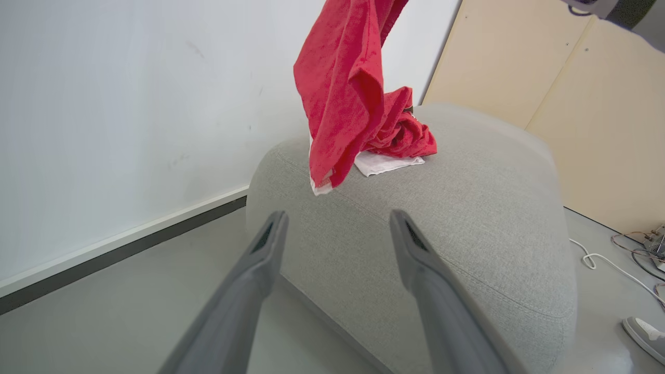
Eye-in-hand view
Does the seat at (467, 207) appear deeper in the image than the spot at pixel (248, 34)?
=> no
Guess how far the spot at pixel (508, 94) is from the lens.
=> 1203 mm
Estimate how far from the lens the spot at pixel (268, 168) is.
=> 454 mm
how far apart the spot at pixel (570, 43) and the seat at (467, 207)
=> 1216 mm
